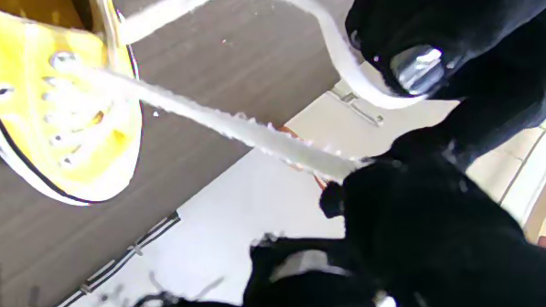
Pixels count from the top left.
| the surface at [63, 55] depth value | 21.0 centimeters |
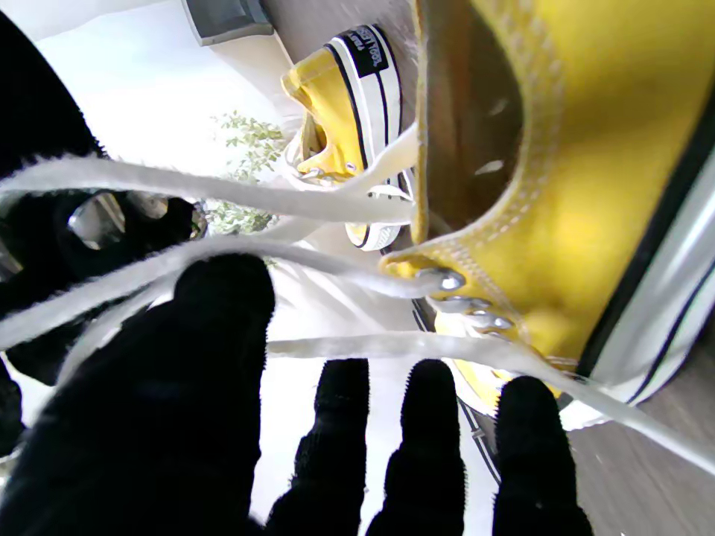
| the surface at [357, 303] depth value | 47.6 centimeters |
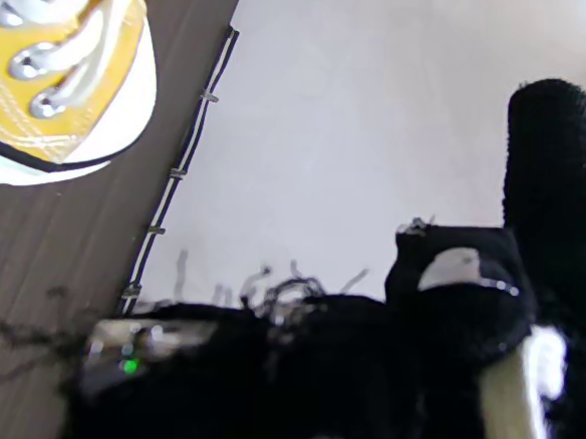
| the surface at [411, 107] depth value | 43.9 centimeters |
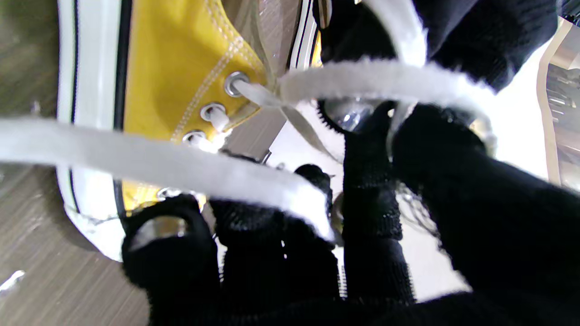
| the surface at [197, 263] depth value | 6.5 centimeters |
